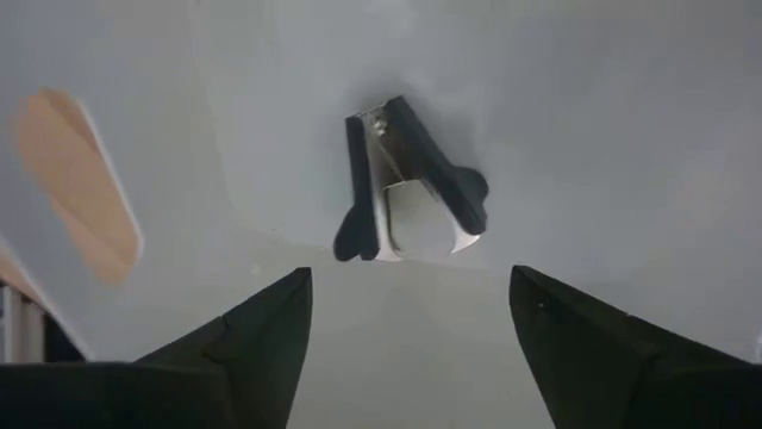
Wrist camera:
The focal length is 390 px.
**Question:** How far is the black stapler remover beyond where the jaws currently end, along the gripper axis, in meters?
**Answer:** 0.031

**Question:** What horizontal-and-vertical displacement aligns the gripper with the black stapler remover, in meters? Positive means right and down.
**Answer:** -0.004, -0.029

